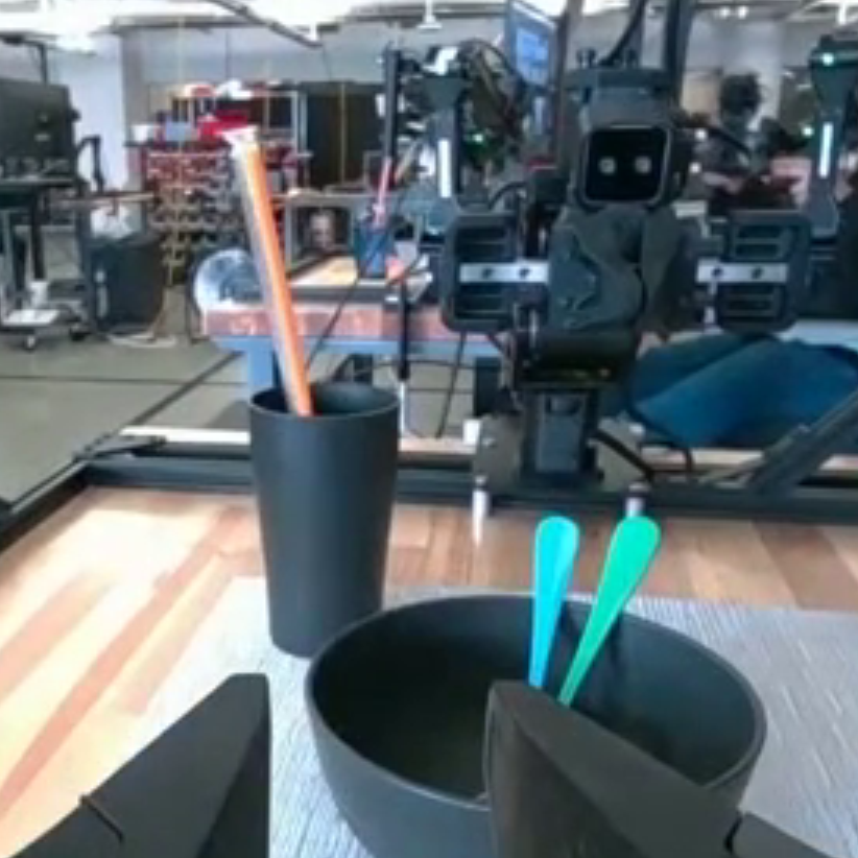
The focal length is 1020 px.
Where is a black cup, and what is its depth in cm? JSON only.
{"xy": [320, 455], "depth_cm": 48.7}
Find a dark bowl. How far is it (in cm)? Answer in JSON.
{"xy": [405, 671], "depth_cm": 40.8}
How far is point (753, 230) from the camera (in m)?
0.55
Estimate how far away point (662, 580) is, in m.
0.63
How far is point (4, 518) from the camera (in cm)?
69.3
